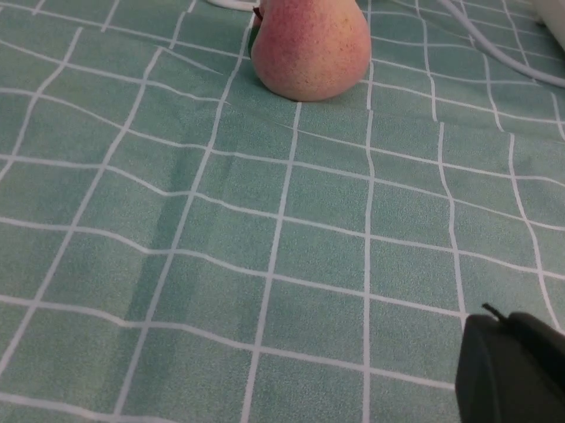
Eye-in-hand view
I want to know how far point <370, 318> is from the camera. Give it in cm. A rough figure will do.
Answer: approximately 23 centimetres
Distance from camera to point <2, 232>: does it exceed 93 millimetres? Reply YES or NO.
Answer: YES
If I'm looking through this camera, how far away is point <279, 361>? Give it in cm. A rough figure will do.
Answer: approximately 21 centimetres
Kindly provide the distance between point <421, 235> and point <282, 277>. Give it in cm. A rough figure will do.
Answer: approximately 8 centimetres
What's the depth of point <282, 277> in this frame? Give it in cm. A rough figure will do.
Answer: approximately 24 centimetres
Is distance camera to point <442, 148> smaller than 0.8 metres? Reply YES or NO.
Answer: YES
